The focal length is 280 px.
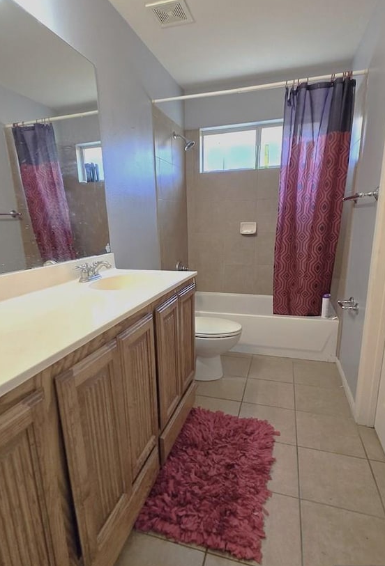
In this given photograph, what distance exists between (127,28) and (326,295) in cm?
235

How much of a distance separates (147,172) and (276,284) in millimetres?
1405

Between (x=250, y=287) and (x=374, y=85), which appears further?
(x=250, y=287)

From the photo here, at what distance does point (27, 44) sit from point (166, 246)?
162 centimetres

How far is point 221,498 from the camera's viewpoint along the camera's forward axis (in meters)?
1.23

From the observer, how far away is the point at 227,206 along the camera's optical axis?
295 centimetres

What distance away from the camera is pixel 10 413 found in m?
0.55

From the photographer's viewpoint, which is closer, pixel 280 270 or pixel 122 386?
pixel 122 386

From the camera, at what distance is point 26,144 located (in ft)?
3.81

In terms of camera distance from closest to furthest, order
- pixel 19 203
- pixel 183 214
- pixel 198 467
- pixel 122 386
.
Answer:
pixel 122 386
pixel 19 203
pixel 198 467
pixel 183 214

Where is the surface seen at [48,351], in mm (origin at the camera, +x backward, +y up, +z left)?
(-643, -155, 326)

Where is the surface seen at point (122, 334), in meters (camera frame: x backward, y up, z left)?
(-0.93, -0.17, 0.23)

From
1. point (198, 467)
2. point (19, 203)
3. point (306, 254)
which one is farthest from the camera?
point (306, 254)

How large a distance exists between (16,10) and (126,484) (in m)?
1.82

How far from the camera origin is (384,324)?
1.48 meters

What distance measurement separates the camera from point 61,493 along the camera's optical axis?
707 millimetres

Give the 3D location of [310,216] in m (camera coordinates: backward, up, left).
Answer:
(-2.31, 0.54, -0.95)

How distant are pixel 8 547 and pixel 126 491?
1.63 ft

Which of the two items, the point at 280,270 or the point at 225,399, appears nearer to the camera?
the point at 225,399

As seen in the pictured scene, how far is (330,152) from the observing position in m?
2.17

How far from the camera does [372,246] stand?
1.51m

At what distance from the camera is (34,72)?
3.87ft

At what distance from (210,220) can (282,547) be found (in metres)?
2.55
